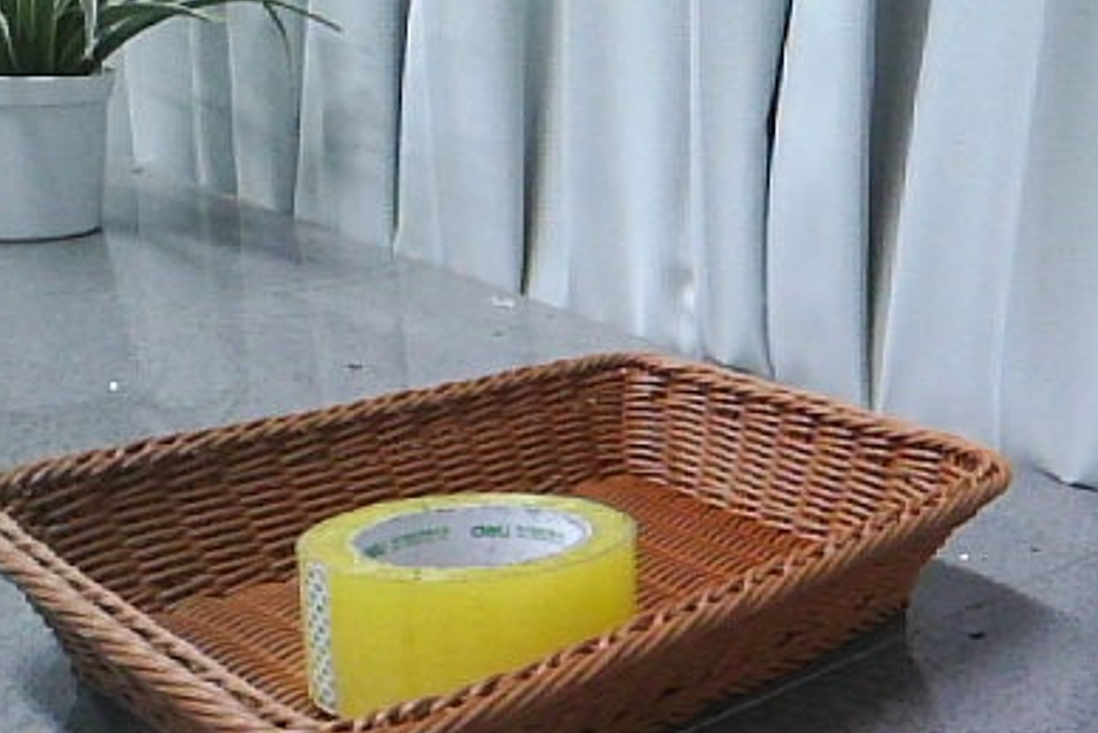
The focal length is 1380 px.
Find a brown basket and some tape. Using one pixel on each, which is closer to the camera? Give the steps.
Brown basket: pixel (790, 510), depth ≈ 63.4 cm
Tape: pixel (445, 590), depth ≈ 41.5 cm
Depths: 41.5 < 63.4
Closer to the camera: tape
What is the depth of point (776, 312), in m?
0.885
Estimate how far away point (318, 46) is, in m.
1.245
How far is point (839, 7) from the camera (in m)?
0.784
